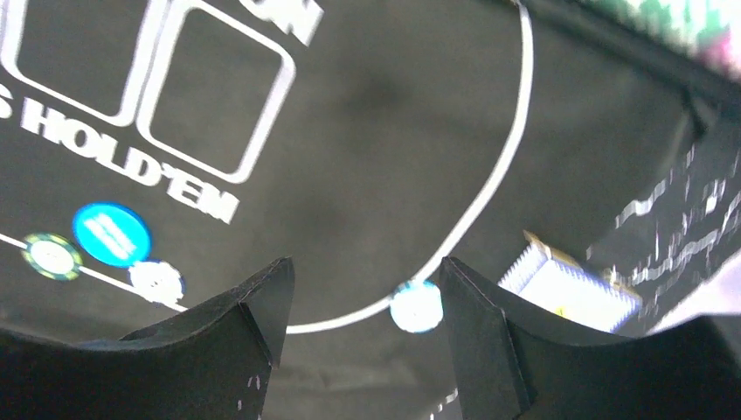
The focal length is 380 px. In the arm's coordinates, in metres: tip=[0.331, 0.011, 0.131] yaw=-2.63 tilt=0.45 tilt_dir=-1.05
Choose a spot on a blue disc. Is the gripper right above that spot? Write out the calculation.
Blue disc: pixel (109, 227)
Going straight down, the gripper lands at: (366, 171)
Error right in the image ≈ -0.185 m
Error up in the image ≈ -0.041 m
Image right, in the arm's axes = (cos(yaw), sin(yaw)) = (cos(-2.63), sin(-2.63)) = (-0.872, -0.490)
Image up, in the arm's axes = (-sin(yaw), cos(yaw)) = (0.490, -0.872)
Move = error right * image right + error up * image up = -0.185 * (-0.872, -0.490) + (-0.041) * (0.490, -0.872) = (0.141, 0.126) m
New position = tip + move = (0.331, 0.011) + (0.141, 0.126) = (0.472, 0.137) m
Distance to move = sqrt(0.141^2 + 0.126^2) = 0.189 m
Lined up (within 0.02 m)? 0.189 >= 0.02, so no
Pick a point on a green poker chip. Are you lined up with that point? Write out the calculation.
Green poker chip: pixel (52, 257)
Going straight down, the gripper lands at: (366, 171)
Error right in the image ≈ -0.238 m
Error up in the image ≈ -0.067 m
Image right, in the arm's axes = (cos(yaw), sin(yaw)) = (cos(-2.63), sin(-2.63)) = (-0.872, -0.490)
Image up, in the arm's axes = (-sin(yaw), cos(yaw)) = (0.490, -0.872)
Move = error right * image right + error up * image up = -0.238 * (-0.872, -0.490) + (-0.067) * (0.490, -0.872) = (0.175, 0.175) m
New position = tip + move = (0.331, 0.011) + (0.175, 0.175) = (0.506, 0.186) m
Distance to move = sqrt(0.175^2 + 0.175^2) = 0.247 m
Lined up (within 0.02 m)? 0.247 >= 0.02, so no
